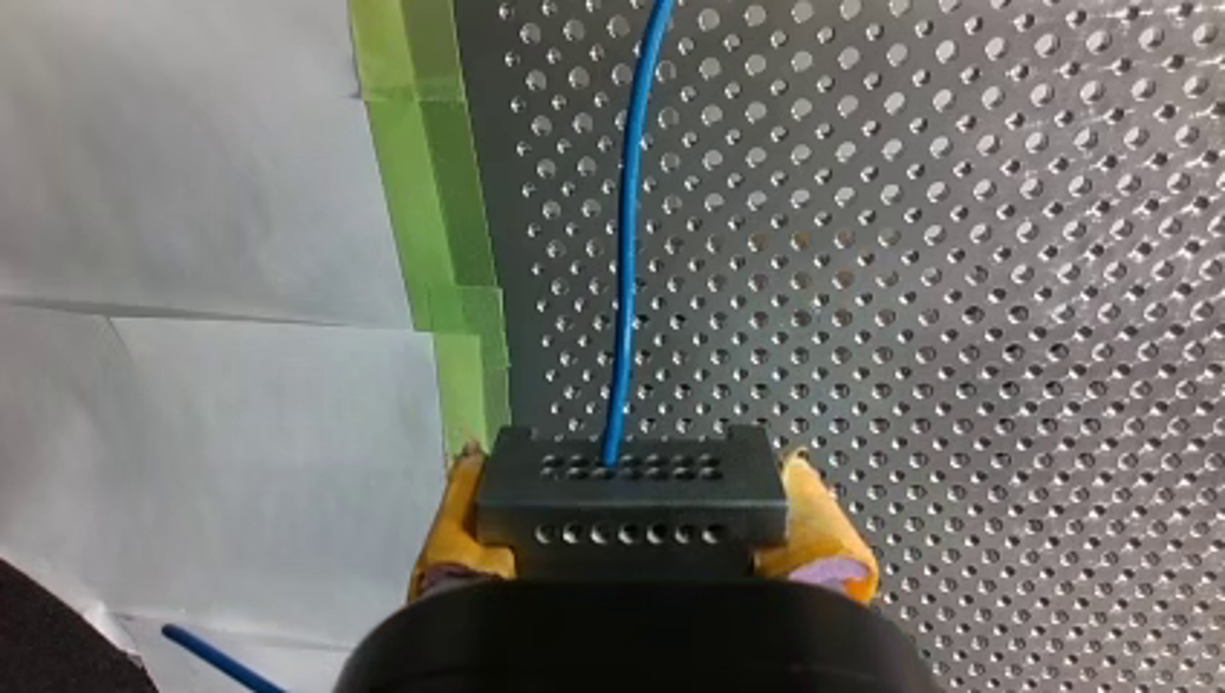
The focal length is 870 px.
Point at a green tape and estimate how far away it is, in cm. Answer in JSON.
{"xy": [434, 218], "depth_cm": 43.8}
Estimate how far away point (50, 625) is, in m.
0.62
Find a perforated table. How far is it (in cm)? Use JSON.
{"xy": [980, 290], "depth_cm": 41.2}
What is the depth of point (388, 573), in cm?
55.1
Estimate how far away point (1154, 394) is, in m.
0.42
